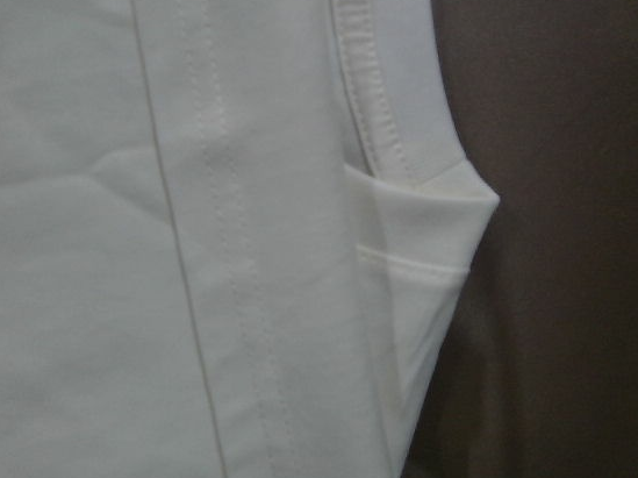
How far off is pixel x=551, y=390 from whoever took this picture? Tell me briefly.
The scene depth at pixel x=551, y=390 is 16.8 cm.
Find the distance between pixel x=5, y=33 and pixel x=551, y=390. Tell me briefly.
The distance from pixel x=5, y=33 to pixel x=551, y=390 is 18.7 cm.
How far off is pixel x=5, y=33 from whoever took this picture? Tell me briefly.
Measured from the camera, pixel x=5, y=33 is 13.9 cm away.
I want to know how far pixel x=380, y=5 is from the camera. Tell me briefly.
From the lens, pixel x=380, y=5 is about 15.1 cm away.
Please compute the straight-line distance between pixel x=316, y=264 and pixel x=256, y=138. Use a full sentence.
The vector from pixel x=316, y=264 to pixel x=256, y=138 has a length of 4.0 cm.
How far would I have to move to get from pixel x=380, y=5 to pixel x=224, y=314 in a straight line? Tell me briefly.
Pixel x=380, y=5 and pixel x=224, y=314 are 9.9 cm apart.
